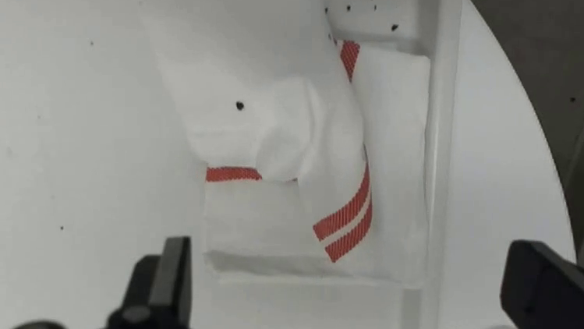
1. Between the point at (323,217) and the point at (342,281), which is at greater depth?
The point at (342,281)
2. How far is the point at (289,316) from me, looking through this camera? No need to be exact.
40 cm
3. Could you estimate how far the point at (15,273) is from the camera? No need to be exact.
35 cm
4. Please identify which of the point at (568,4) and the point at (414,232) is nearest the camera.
The point at (414,232)
